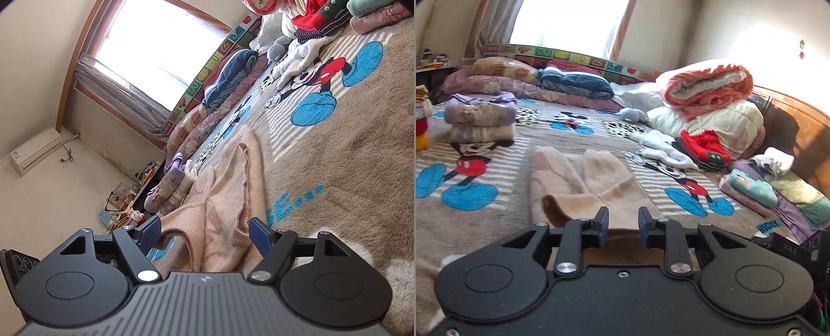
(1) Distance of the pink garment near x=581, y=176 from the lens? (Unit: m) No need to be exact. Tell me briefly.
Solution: Roughly 0.4 m.
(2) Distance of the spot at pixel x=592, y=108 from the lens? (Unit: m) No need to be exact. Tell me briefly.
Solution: Roughly 1.3 m.
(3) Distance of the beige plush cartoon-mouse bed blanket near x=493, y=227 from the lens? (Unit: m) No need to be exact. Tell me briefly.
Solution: Roughly 0.2 m.
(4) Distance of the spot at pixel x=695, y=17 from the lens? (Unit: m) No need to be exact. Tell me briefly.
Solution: Roughly 1.6 m.
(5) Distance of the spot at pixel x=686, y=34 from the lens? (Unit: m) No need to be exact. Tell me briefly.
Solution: Roughly 1.7 m.
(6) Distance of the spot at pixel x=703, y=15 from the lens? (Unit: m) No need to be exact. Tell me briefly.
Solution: Roughly 1.5 m.
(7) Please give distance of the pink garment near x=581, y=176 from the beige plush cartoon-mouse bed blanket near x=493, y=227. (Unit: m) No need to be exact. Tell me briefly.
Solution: The distance is about 0.2 m.
